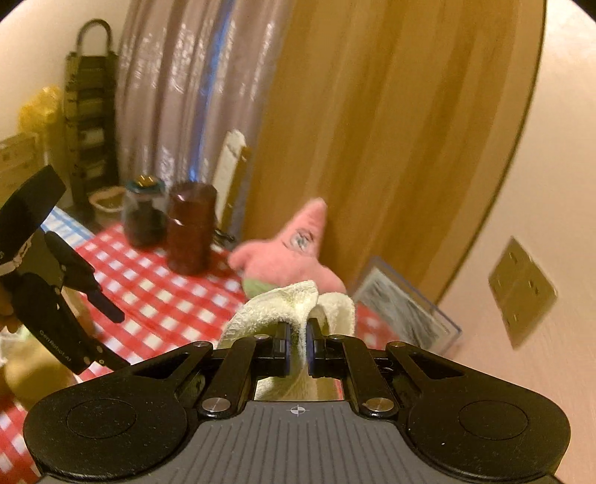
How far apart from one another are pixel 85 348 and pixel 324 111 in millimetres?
539

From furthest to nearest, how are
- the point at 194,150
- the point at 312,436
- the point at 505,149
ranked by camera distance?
the point at 194,150 → the point at 505,149 → the point at 312,436

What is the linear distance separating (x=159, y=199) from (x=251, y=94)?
1031mm

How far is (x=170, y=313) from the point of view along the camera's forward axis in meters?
0.504

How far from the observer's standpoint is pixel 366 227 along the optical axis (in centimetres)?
58.0

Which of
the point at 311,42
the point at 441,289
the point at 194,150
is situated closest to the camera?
the point at 311,42

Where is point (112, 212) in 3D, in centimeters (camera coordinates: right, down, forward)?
(-129.6, -31.0, 162.6)

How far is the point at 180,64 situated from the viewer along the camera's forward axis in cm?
134.0

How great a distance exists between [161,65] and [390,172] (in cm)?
177.0

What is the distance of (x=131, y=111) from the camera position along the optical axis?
161.8 centimetres

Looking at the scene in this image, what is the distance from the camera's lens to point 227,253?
2.336 feet

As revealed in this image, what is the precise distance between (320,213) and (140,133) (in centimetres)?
181.4

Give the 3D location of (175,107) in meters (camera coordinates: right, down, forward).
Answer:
(-0.781, -0.952, 1.479)

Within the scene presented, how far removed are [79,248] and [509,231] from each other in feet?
3.059

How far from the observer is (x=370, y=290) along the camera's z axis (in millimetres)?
517

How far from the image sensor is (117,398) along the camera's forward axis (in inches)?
2.11

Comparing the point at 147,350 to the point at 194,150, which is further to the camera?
the point at 194,150

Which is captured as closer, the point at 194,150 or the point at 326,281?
the point at 326,281

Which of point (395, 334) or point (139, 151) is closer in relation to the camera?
point (395, 334)

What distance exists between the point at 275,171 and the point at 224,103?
1.132 m

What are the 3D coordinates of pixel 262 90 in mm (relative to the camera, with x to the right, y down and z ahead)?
(-188, -888, 1294)

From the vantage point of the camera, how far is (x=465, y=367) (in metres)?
0.071

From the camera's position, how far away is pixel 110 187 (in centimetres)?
190.7
